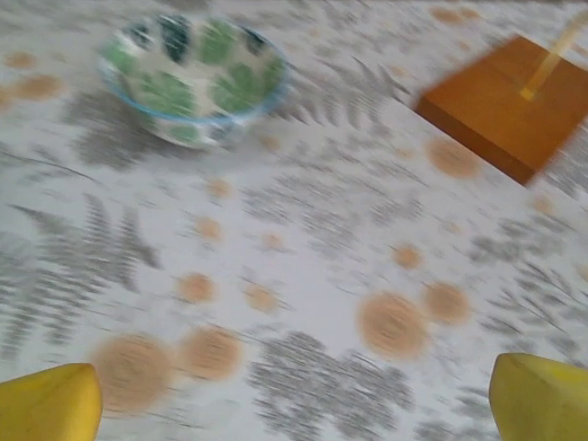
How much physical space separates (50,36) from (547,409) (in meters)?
0.44

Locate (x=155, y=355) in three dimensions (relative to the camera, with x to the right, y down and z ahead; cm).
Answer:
(-7.1, 6.9, 22.4)

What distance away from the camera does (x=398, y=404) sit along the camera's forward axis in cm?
23.1

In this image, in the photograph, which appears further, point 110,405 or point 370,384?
point 370,384

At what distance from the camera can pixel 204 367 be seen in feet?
0.74

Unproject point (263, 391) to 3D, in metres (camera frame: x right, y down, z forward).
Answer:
(-0.016, 0.087, 0.222)

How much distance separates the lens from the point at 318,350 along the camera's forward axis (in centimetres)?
24.2

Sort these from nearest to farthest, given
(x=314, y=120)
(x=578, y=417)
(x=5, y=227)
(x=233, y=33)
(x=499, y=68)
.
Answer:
(x=578, y=417) < (x=5, y=227) < (x=233, y=33) < (x=314, y=120) < (x=499, y=68)

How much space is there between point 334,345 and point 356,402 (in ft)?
0.10

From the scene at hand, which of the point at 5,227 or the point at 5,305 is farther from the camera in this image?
the point at 5,227

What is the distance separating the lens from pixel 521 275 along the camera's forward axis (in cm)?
30.1

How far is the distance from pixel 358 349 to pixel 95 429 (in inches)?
6.87

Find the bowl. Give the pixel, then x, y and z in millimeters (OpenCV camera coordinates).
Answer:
(191, 78), at (-81, -112, 343)

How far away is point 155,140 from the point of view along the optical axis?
0.32 meters

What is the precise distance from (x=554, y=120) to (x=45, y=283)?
1.403ft

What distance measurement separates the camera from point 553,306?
290mm

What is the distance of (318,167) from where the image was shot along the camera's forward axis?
1.087ft

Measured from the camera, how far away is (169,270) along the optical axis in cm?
25.5
